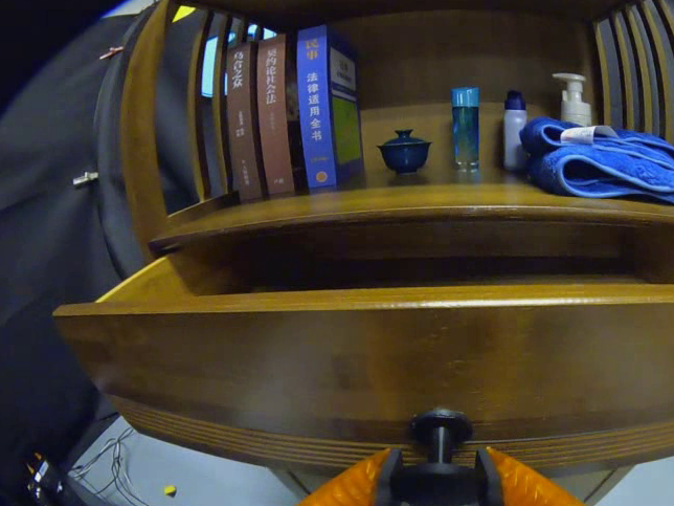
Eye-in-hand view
<question>distance camera the brown wooden drawer located at column 449, row 360
(Unit: cm)</question>
<answer>10.9 centimeters</answer>
<question>Check which of the spot at column 241, row 339 and the dark round knob is farther from the camera.</question>
<answer>The spot at column 241, row 339</answer>
<question>is there a folded blue towel here
(yes/no)</question>
<answer>Yes</answer>
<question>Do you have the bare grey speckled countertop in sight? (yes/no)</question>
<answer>No</answer>
<question>I'd like to know the distance between the pump bottle located at column 573, row 99 and the spot at column 440, row 438. (Unit: cm)</question>
<answer>49.4 centimeters</answer>
<question>Along the viewing direction, how far away is the spot at column 248, row 86? (Unit: cm)</question>
<answer>37.6 centimeters</answer>
